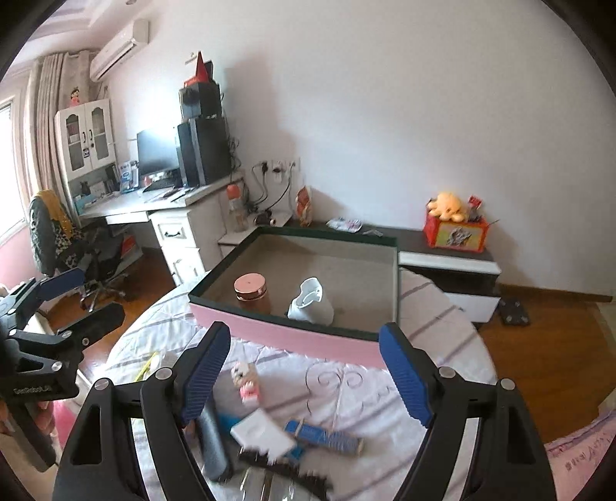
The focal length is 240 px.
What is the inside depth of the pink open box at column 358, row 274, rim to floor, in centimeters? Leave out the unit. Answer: 4.8
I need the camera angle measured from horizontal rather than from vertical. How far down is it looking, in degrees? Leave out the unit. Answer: 29
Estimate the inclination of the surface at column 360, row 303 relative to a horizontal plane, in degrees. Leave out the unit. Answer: 4
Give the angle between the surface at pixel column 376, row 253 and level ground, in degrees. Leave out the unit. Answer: 77
